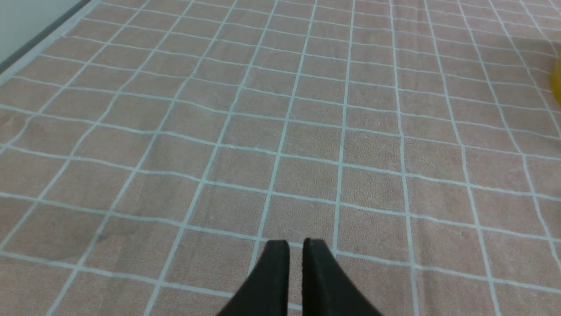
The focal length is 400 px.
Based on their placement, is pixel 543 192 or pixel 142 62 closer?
pixel 543 192

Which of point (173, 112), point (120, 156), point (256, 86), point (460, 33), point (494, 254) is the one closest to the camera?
point (494, 254)

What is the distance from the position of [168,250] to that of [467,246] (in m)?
0.188

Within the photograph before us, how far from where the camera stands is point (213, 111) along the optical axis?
0.338 metres

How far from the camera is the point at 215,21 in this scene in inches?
17.84

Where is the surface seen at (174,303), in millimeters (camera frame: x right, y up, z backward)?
(-57, -78, -218)

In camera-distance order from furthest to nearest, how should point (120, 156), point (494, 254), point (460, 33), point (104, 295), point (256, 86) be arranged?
point (460, 33), point (256, 86), point (120, 156), point (494, 254), point (104, 295)

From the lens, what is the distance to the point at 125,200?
0.265m

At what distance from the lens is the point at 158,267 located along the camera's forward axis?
232 millimetres

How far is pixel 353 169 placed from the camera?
0.303 meters

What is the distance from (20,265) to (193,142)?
136mm

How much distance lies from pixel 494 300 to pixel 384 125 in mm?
160

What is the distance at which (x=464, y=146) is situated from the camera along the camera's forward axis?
13.16 inches

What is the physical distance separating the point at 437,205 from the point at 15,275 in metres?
0.265

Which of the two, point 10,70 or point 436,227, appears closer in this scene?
point 436,227

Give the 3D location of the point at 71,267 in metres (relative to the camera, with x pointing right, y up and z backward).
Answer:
(-0.117, -0.062, -0.228)

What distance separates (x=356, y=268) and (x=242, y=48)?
0.865ft

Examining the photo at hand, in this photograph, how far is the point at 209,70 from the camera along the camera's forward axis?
38.3 centimetres

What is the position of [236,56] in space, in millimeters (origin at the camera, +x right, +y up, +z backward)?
(-44, 101, -404)

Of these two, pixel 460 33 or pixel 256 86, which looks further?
pixel 460 33

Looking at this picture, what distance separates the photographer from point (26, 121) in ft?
1.020

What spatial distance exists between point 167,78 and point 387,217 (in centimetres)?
22.8

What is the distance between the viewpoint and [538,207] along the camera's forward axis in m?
0.291
